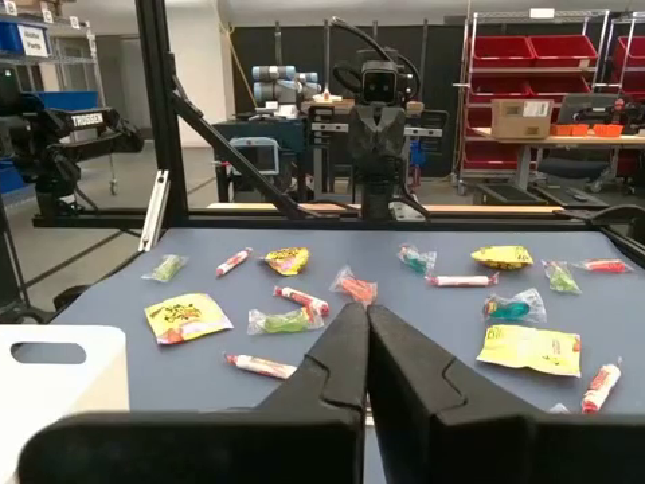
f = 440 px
From where this photo was taken, how far away is the candy near (289, 293)? In centimeters, please. 51.6
whats the distance gripper tips -> the yellow packet near (543, 350)
In centimeters, please. 35.1
The candy near (289, 293) sideways from the fingers: how far? In centimeters, please. Use signs: + is right. -5.6
